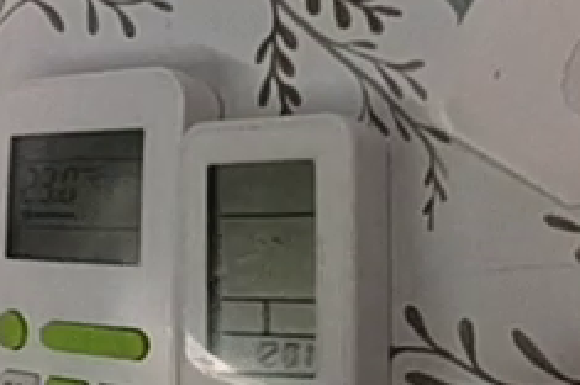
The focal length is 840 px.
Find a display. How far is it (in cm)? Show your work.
Location: (260, 203)
Endpoints: (262, 164), (262, 373)
Size in the image = 373 - 164 = 209 px
True size ~ 3.7 cm
Distance from the camera = focal length * true size / size in the image = 840 * 3.7 / 209 = 14.9 cm
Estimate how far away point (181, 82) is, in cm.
15.9
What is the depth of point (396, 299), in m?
0.157
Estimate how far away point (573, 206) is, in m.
0.145
